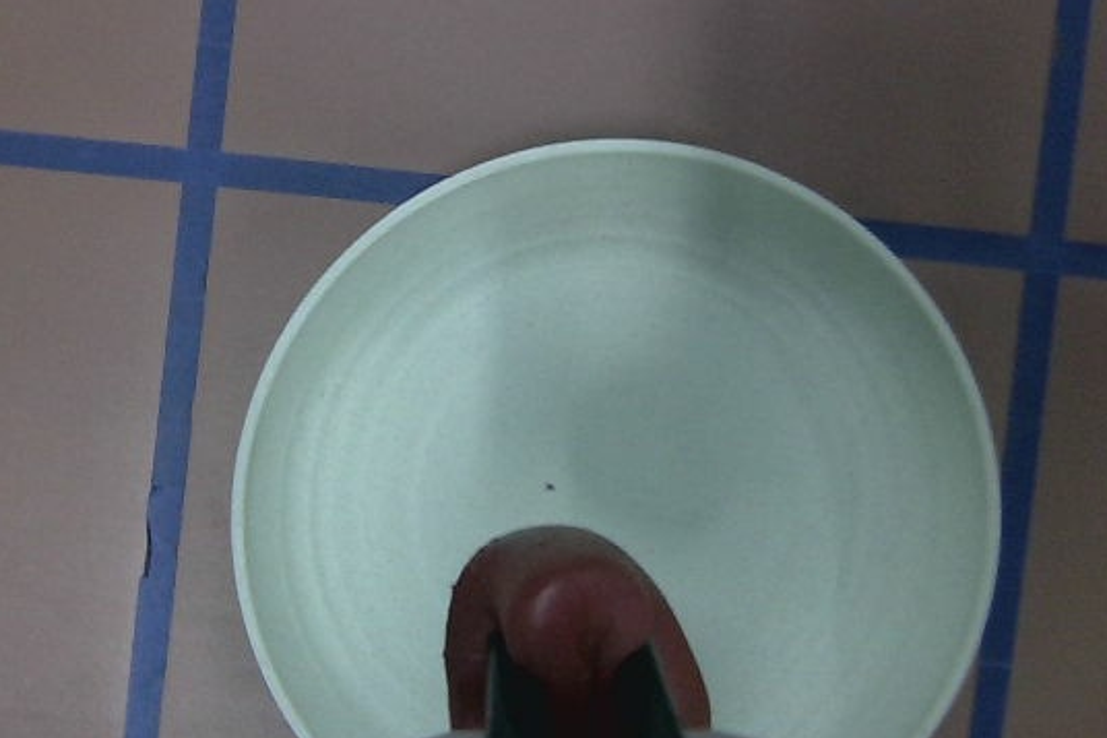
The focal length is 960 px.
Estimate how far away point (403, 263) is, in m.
0.25
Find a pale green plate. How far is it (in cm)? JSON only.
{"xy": [655, 369], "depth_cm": 26.8}
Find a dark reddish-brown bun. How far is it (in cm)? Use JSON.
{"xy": [554, 608], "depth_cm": 15.1}
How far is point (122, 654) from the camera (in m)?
0.27
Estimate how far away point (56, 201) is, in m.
0.27
